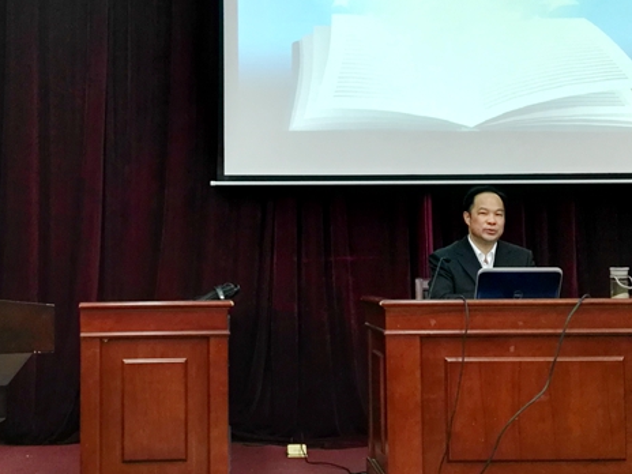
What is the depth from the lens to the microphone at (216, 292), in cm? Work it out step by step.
Edge pixels: (195, 298), (234, 297)
Real size across the line of sight: about 15.7 cm
Apparent size = sqrt((234 - 195)^2 + (298 - 297)^2) = 39 px
Focal length: about 710 px
Depth = focal length * real size / apparent size = 710 * 15.7 / 39 = 285.8 cm
